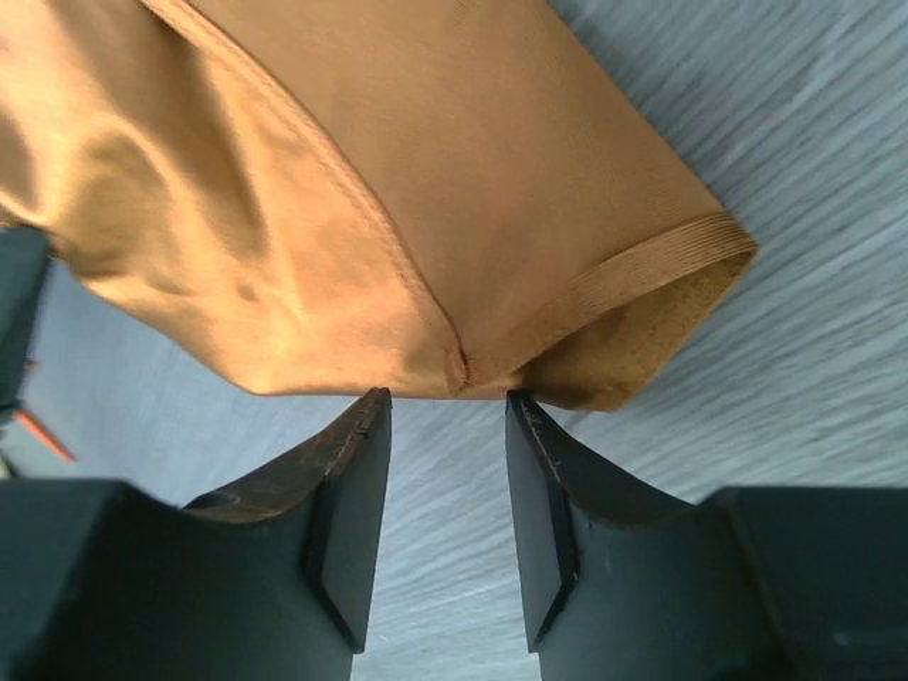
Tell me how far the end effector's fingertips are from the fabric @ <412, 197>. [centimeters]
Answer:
about 5.5cm
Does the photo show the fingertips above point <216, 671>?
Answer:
yes
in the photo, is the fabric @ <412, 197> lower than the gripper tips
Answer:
no
